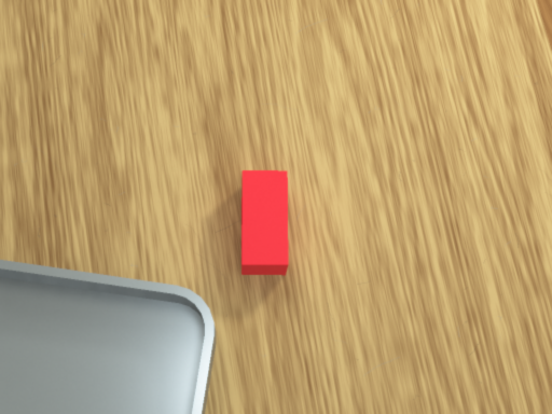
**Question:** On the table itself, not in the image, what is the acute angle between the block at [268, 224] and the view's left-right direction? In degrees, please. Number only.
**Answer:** 90

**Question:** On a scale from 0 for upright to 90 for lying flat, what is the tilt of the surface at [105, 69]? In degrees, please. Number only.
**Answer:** 90

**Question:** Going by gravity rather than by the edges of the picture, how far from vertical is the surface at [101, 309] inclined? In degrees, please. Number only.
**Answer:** 90

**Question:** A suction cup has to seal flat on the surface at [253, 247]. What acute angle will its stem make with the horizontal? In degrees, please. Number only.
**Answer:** 90

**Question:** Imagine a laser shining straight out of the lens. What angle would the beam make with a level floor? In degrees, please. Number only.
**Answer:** 74

